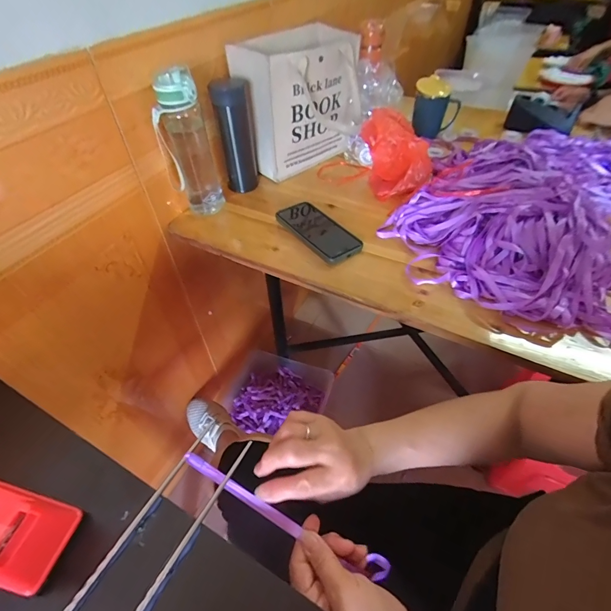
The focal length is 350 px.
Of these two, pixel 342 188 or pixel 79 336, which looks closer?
pixel 79 336

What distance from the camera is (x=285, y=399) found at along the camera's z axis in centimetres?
108.2

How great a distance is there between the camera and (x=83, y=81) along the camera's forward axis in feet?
1.49

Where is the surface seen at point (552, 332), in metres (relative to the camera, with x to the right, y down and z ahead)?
(0.330, 0.036, 0.466)

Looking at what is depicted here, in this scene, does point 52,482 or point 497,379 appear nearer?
point 52,482

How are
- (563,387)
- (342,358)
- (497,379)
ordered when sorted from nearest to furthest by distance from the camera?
1. (563,387)
2. (497,379)
3. (342,358)

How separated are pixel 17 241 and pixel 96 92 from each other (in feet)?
0.74

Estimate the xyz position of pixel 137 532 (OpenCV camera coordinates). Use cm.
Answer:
(-14.8, 20.0, 30.6)

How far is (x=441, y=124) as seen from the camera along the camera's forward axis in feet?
2.89

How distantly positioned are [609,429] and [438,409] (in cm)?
17.2

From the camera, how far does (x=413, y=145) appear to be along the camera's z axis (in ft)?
2.08

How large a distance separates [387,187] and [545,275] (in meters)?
0.35

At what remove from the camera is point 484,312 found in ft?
1.62

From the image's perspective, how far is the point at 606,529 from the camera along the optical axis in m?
0.24

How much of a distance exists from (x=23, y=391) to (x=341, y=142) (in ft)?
2.53

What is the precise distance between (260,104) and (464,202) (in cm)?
41.9

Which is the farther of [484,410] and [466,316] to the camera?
[466,316]

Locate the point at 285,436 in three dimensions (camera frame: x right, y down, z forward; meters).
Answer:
(-0.019, 0.124, 0.331)

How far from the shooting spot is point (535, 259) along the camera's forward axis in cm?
49.6

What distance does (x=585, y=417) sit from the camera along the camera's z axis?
0.31 meters

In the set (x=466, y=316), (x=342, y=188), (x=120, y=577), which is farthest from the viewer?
(x=342, y=188)

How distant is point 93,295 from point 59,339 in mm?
83

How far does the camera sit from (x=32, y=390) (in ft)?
1.69
